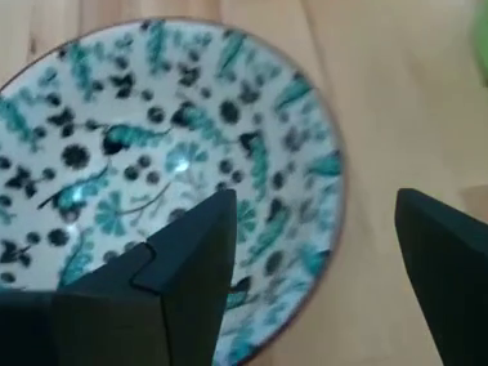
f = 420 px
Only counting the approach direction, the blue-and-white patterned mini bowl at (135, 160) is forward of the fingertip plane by 2.4 inches.
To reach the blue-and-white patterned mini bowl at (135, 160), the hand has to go left.
